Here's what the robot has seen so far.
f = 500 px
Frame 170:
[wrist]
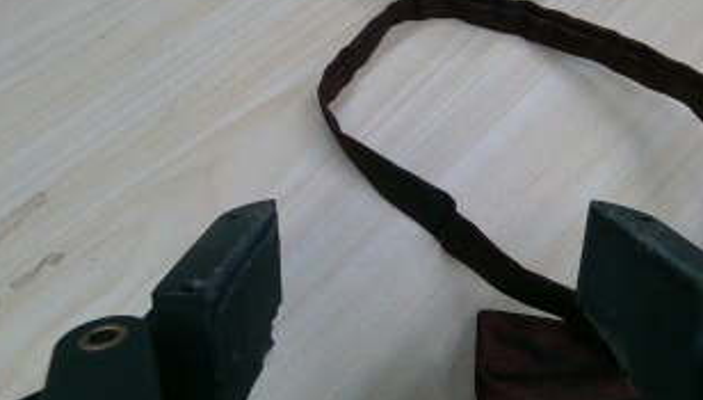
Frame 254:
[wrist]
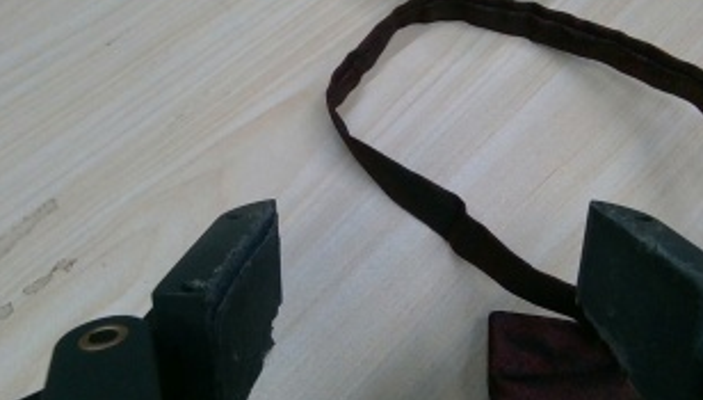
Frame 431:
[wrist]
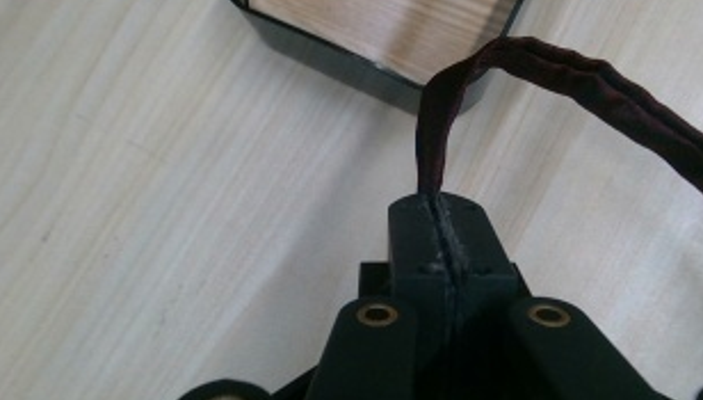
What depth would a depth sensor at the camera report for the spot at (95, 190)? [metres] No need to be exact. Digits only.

0.20

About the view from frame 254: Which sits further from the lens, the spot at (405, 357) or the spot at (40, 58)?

spot at (40, 58)

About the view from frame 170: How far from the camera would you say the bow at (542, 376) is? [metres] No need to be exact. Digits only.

0.13

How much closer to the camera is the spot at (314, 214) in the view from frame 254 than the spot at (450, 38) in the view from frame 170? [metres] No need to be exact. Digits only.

0.03

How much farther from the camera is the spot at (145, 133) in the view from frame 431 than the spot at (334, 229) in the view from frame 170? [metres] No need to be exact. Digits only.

0.03

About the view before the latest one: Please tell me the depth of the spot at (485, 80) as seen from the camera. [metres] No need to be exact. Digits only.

0.19

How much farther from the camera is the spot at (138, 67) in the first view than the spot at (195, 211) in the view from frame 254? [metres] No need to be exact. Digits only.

0.03

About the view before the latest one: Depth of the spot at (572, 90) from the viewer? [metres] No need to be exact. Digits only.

0.18

